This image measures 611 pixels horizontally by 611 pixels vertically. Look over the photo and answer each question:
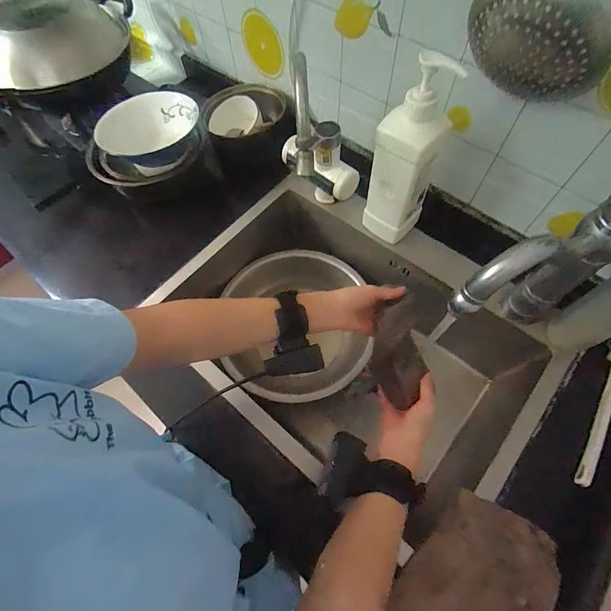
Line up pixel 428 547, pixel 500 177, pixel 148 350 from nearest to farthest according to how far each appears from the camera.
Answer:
pixel 148 350
pixel 428 547
pixel 500 177

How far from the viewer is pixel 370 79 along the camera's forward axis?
0.557 meters

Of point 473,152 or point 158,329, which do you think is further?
point 473,152

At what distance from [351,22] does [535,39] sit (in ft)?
0.956

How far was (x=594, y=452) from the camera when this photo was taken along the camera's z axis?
44.7cm

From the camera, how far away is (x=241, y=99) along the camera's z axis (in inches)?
27.56

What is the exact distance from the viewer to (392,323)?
0.432 meters

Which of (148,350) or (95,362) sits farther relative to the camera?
(148,350)

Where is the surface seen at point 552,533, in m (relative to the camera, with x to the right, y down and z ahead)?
(0.315, 0.291, 0.435)

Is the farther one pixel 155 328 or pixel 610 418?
pixel 610 418

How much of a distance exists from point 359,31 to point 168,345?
0.531 meters

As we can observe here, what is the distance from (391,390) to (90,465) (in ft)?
1.127

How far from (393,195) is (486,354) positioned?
0.367m

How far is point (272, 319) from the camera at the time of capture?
14.95 inches

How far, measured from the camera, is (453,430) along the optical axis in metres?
0.657

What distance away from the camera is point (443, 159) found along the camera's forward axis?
1.840 feet

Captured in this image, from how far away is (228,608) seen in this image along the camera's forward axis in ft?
0.774

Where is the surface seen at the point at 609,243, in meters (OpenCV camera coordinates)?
(0.324, -0.066, 0.364)

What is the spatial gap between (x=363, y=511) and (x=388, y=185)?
437mm

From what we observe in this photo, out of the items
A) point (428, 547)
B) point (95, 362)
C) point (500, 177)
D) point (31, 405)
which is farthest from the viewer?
point (500, 177)

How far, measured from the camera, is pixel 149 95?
0.662 m

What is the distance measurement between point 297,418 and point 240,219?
400 mm

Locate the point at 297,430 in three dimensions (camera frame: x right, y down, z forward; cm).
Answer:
(-1.4, 23.4, 63.9)
